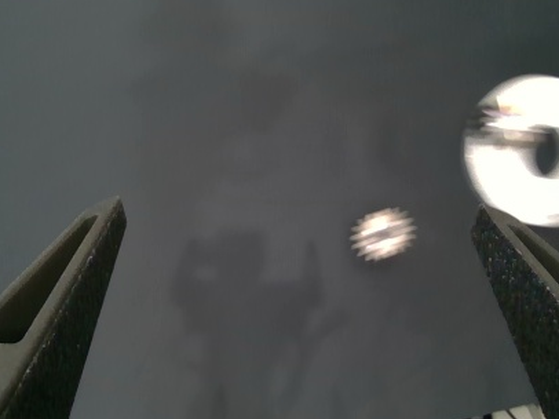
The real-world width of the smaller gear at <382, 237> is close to 59 mm.
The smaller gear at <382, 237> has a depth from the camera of 422 mm.
